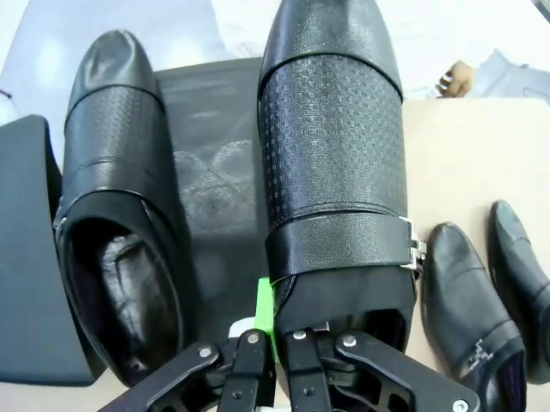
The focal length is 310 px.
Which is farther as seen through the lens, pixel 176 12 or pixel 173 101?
pixel 176 12

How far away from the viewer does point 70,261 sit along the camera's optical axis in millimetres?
142

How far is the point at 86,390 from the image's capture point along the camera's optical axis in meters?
0.258

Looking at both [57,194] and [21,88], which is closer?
[57,194]

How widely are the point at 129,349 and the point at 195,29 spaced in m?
1.770

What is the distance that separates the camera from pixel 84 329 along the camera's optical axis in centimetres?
14.9

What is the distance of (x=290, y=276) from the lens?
112 mm

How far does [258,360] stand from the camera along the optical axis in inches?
3.61

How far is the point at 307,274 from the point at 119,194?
0.102m

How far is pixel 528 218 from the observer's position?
393 millimetres

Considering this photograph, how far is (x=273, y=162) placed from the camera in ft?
0.419

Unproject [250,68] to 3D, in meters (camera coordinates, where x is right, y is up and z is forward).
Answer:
(-0.022, 0.123, 0.249)

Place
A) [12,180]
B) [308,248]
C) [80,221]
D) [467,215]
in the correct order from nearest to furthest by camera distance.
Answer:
[308,248] < [80,221] < [12,180] < [467,215]

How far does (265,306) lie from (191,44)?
171.2 centimetres

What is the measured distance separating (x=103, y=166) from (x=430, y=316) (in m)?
0.355

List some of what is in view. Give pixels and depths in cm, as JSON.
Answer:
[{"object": "stand", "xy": [216, 180], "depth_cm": 24.1}, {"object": "held shoe", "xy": [331, 172], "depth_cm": 11.5}]

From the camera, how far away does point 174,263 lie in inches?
6.35

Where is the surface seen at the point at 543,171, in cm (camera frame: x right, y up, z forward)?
(50.3, 7.5, 42.9)
